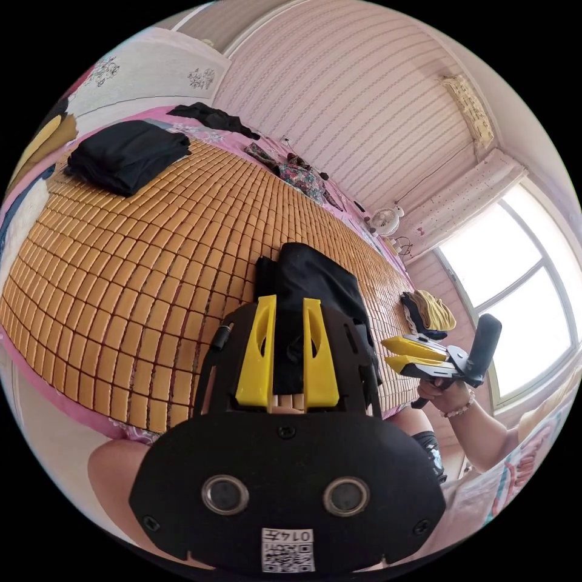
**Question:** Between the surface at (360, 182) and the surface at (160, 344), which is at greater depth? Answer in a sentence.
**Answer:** It would be the surface at (360, 182).

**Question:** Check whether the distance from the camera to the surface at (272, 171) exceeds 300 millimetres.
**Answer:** yes

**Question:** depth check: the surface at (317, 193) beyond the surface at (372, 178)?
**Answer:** no

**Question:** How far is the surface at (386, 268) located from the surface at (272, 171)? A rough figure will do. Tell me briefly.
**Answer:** approx 805 millimetres

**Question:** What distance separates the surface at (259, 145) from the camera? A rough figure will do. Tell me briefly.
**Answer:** Roughly 808 millimetres from the viewpoint.

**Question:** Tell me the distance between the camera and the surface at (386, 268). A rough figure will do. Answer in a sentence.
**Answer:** It's about 918 millimetres away.

